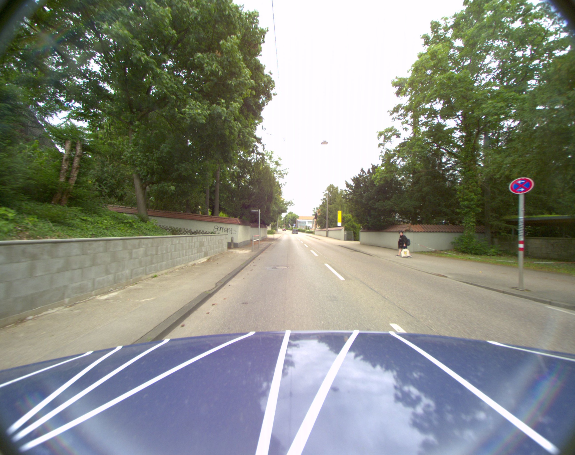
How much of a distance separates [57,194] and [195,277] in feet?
14.9

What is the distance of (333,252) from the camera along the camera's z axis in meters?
15.0

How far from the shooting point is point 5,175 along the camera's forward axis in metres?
4.46

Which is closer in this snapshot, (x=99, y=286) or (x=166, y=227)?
(x=99, y=286)

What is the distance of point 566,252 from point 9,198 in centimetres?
2206

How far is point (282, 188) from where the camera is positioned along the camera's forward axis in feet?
93.3

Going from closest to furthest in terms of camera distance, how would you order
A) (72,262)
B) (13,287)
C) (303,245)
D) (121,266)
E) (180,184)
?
(13,287) → (72,262) → (121,266) → (180,184) → (303,245)

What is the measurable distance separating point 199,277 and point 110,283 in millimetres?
2503

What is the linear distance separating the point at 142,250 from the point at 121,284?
3.37 ft

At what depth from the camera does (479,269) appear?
8665 mm

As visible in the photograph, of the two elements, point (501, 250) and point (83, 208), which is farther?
point (501, 250)

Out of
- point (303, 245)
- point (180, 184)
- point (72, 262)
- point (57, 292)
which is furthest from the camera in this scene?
point (303, 245)

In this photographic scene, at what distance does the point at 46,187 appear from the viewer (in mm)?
5768

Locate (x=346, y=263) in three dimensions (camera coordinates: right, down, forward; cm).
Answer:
(287, 165, 1000)

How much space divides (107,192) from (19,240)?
569cm

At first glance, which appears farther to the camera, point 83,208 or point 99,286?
point 83,208

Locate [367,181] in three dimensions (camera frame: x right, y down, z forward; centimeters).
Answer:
(698, -423, 1775)

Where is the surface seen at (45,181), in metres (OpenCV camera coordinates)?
(-6.83, -1.36, 5.67)

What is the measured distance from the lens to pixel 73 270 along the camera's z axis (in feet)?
12.3

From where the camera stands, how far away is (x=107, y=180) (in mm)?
9193

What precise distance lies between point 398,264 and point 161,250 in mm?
10364

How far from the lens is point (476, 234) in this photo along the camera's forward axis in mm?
14678

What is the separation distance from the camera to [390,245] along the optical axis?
16.6m
